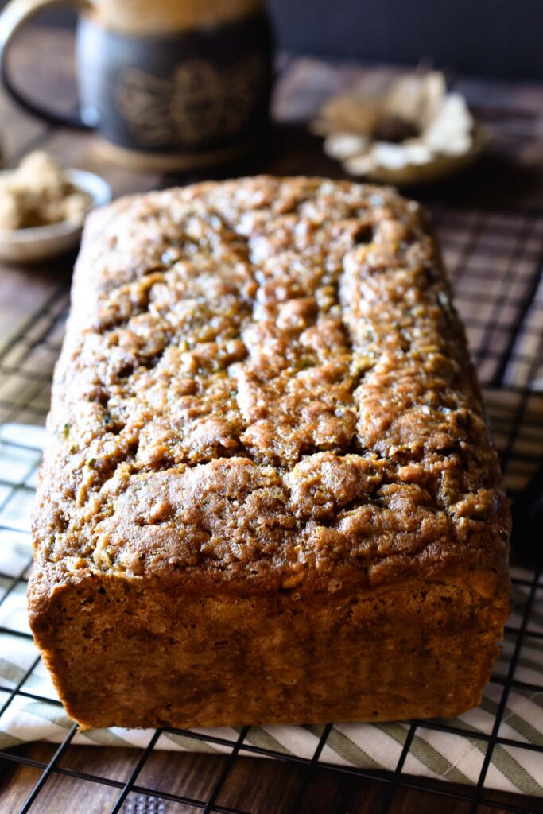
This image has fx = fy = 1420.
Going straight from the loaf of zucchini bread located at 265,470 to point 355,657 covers 6 cm.
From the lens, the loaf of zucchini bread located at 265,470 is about 39 cm away.
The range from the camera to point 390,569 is 37 cm.
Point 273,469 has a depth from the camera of 39 cm.
